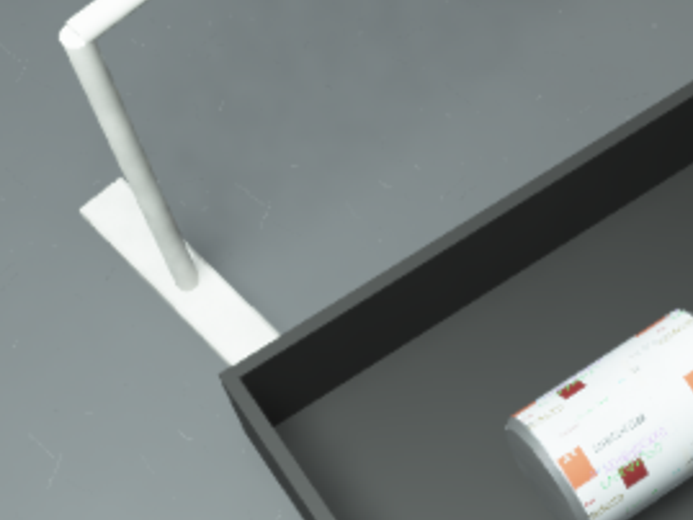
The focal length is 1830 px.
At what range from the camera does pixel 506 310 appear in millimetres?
988

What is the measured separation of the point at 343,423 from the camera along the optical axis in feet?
3.180

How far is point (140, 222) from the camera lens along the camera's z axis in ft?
3.393

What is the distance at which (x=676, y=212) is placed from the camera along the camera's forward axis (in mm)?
1003

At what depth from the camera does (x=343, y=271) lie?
1.016 metres

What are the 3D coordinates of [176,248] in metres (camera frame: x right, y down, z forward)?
(-0.088, -0.006, 0.969)

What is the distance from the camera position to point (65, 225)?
1.054 metres

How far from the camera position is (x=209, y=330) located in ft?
3.269

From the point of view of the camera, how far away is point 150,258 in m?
1.022

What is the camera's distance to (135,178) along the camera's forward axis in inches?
35.59
